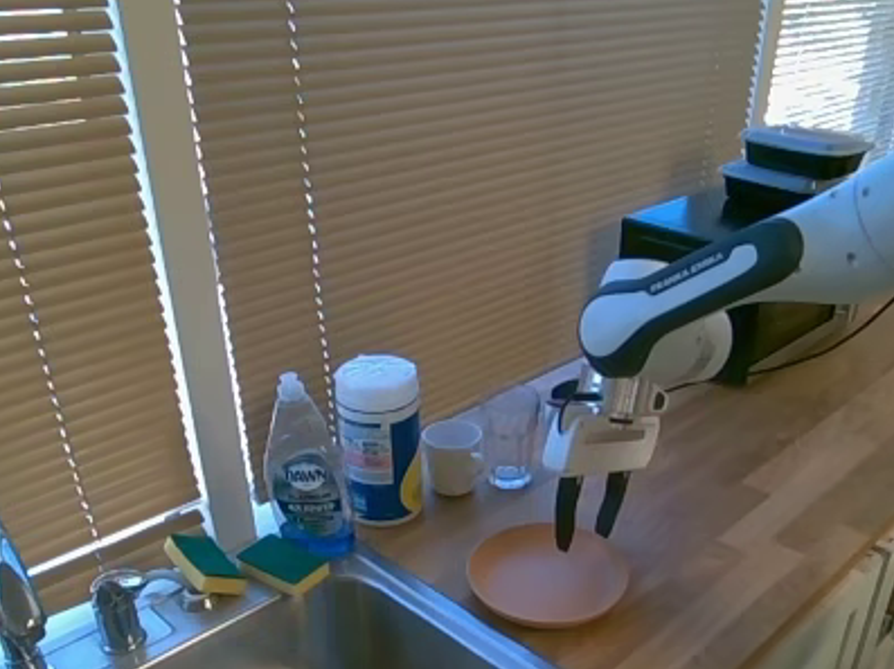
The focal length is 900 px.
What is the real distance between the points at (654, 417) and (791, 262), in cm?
35.5
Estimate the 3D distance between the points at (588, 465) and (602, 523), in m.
0.128
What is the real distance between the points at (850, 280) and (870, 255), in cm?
2.9
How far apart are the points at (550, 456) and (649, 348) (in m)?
0.188
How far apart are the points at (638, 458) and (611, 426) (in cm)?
8.9
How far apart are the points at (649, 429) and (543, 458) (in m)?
0.181
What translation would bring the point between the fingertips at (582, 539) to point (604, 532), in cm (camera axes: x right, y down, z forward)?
3.3, -0.7, 2.5
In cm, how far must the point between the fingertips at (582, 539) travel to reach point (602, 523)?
4.4
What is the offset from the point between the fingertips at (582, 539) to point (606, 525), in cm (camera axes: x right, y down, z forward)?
3.5, -1.5, 2.2
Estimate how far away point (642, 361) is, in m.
0.920
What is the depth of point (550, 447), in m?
1.034
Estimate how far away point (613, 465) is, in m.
1.101
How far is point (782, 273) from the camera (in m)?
0.800
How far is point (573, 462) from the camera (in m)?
1.033
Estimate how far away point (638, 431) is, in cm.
112.9
